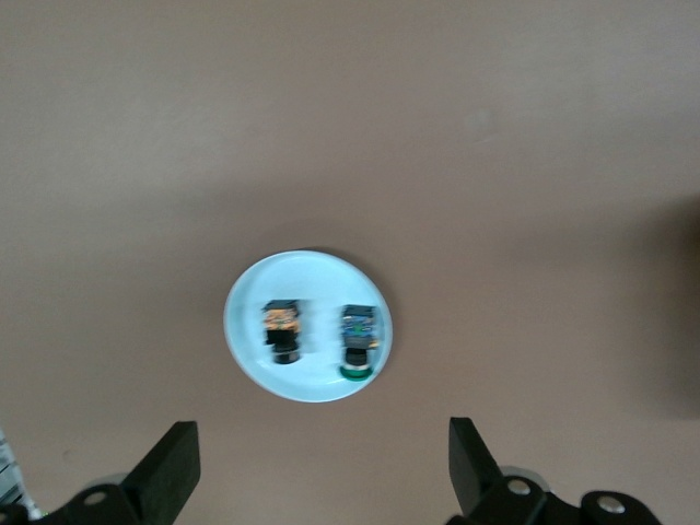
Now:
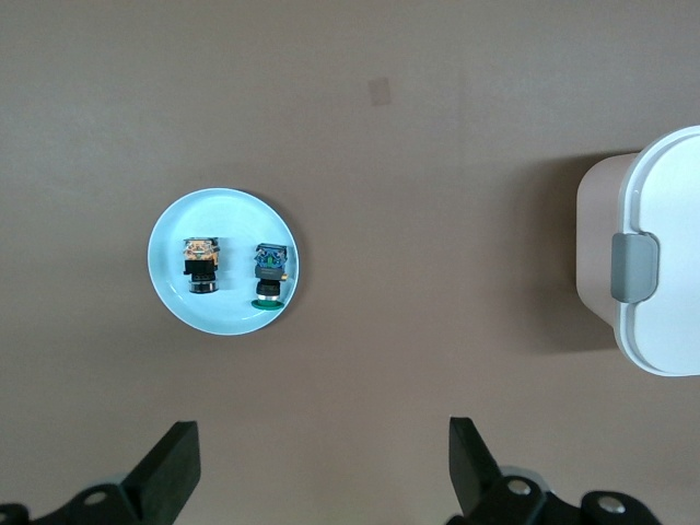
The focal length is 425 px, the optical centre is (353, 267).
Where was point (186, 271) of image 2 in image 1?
[267, 341]
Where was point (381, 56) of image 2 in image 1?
[482, 85]
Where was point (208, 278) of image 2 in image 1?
[290, 348]
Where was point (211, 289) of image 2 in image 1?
[294, 358]
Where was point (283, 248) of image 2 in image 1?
[371, 313]
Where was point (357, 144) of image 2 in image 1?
[453, 191]
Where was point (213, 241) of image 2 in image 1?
[294, 306]
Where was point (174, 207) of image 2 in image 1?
[250, 271]
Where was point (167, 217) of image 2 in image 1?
[243, 281]
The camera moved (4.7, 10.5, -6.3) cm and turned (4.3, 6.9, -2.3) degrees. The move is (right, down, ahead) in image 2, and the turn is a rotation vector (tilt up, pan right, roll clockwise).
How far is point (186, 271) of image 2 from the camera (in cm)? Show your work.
In image 1: (267, 341)
Lens distortion: small
Corrected for the turn = (267, 341) rotated by (-4.3, -6.9, 2.3) degrees = (206, 373)
Parallax in y = 373 - 271 = 102 px
Pixels from centre = 373 - 267 = 106 px
Depth = (focal length · move down - pixels from centre · move ahead) / parallax = (425 · 10.5 - 106 · (-6.3)) / 102 = (4462.5 - (-667.8)) / 102 = 5130.3 / 102 = 50.3 cm
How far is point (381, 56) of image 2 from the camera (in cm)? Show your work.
In image 1: (482, 85)
Lens distortion: small
Corrected for the turn = (482, 85) rotated by (-4.3, -6.9, 2.3) degrees = (431, 130)
Parallax in y = 130 - 56 = 74 px
Pixels from centre = 130 - 267 = -137 px
Depth = (focal length · move down - pixels from centre · move ahead) / parallax = (425 · 10.5 - (-137) · (-6.3)) / 74 = (4462.5 - 863.1) / 74 = 3599.4 / 74 = 48.6 cm
